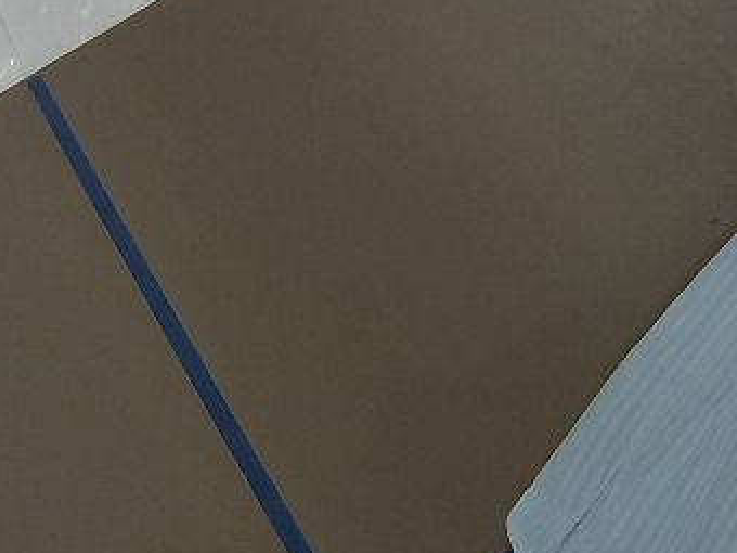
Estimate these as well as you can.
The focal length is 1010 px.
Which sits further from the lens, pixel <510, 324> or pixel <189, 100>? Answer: Pixel <189, 100>
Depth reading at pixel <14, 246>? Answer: 0.570 meters
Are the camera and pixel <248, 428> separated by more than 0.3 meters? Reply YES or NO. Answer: YES
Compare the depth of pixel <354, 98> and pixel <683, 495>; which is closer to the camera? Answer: Pixel <683, 495>
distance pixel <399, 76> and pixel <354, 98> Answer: 0.029 meters
